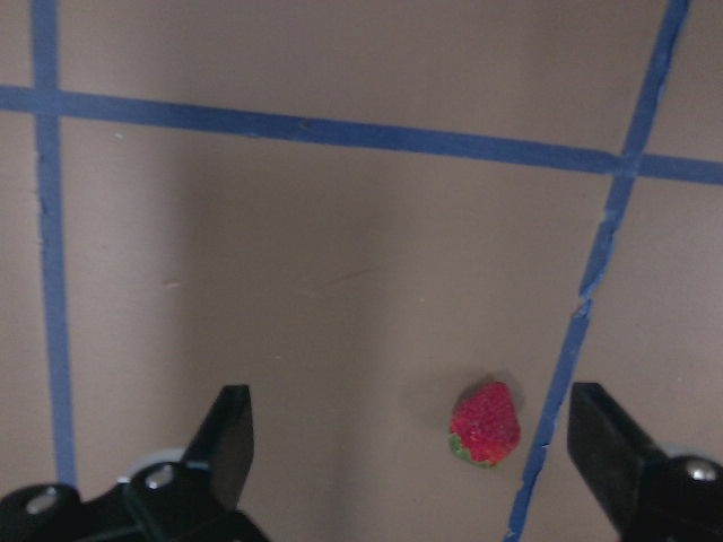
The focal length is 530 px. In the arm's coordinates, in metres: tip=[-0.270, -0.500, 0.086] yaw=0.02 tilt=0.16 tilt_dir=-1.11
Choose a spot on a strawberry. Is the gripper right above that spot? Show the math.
Strawberry: pixel (486, 424)
Where the gripper would land: (387, 292)
Error right in the picture: about 0.043 m
Error up in the picture: about -0.058 m
Picture right, in the arm's axes = (cos(yaw), sin(yaw)) = (cos(0.02), sin(0.02)) = (1.000, 0.020)
Picture up, in the arm's axes = (-sin(yaw), cos(yaw)) = (-0.020, 1.000)
Move = error right * picture right + error up * picture up = 0.043 * (1.000, 0.020) + (-0.058) * (-0.020, 1.000) = (0.044, -0.057) m
Target = tip + move = (-0.270, -0.500) + (0.044, -0.057) = (-0.226, -0.557) m
Length of the move = sqrt(0.044^2 + (-0.057)^2) = 0.072 m
Lined up (within 0.02 m)? 0.072 >= 0.02, so no
